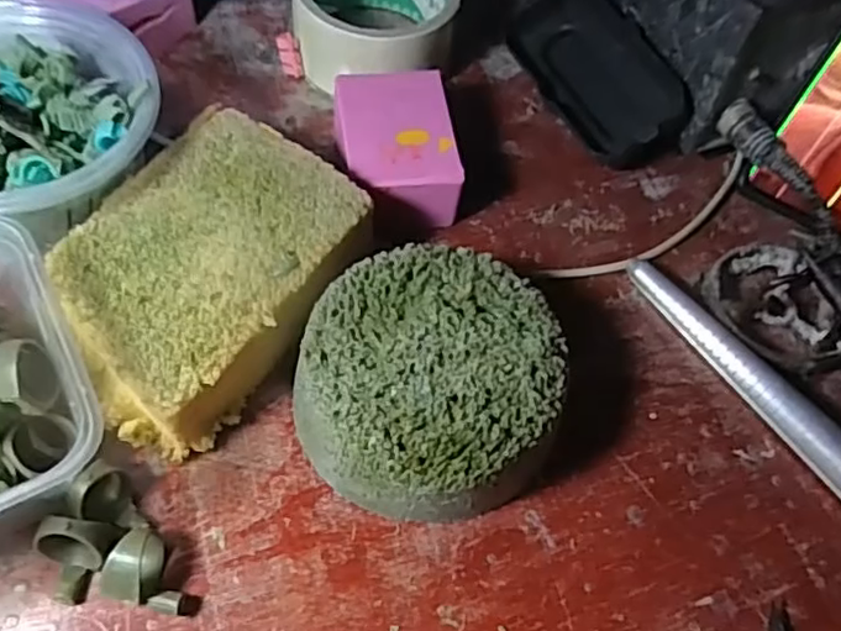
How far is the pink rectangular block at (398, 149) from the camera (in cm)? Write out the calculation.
Endpoints: (431, 70), (432, 227)
Real size ≈ 7.6 cm
Size in pixels = √((432 - 431)² + (227 - 70)²) = 157 px
Focal length ≈ 730 px
Distance = focal length × real size / size in pixels = 730 × 7.6 / 157 = 35.3 cm
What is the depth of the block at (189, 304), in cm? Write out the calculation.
Endpoints: (312, 152), (106, 423)
Real size ≈ 14.4 cm
Size in pixels = √((312 - 106)² + (423 - 152)²) = 340 px
Distance = focal length × real size / size in pixels = 730 × 14.4 / 340 = 30.9 cm
